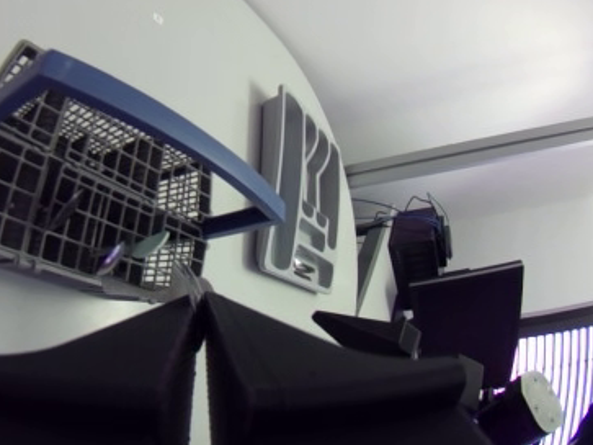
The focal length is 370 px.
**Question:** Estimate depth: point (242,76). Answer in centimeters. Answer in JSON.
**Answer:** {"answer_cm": 67.3}

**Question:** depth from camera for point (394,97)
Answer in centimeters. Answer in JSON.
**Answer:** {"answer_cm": 112.4}

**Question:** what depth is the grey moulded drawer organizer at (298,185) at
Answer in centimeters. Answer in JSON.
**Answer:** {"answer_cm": 70.5}

